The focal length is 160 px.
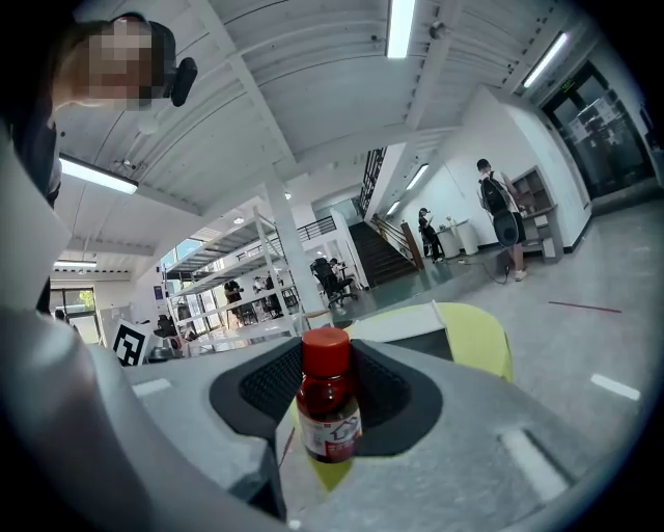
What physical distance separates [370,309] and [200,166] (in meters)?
3.109

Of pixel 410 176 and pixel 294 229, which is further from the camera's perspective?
pixel 410 176

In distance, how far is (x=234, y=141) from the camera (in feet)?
4.841

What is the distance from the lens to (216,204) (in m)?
2.259

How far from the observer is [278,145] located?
1.838 metres

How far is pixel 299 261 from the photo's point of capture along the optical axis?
206.3 centimetres

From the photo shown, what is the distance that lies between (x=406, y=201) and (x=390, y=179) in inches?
73.32

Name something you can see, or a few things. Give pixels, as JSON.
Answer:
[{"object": "red cap", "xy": [326, 353]}]

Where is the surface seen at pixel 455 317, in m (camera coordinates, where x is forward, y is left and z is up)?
(0.381, -0.379, -0.165)

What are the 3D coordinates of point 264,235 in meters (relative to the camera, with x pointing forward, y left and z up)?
(1.639, 0.724, 0.300)

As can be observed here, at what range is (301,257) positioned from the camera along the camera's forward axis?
2.068 metres

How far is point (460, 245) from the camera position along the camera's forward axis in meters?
3.223

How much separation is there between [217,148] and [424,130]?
3134 millimetres

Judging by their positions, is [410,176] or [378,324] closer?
[378,324]

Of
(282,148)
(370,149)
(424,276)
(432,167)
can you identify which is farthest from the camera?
(432,167)

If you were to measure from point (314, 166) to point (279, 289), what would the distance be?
188.3cm

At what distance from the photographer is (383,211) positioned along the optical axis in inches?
206.01

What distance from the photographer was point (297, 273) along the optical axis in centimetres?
204.6
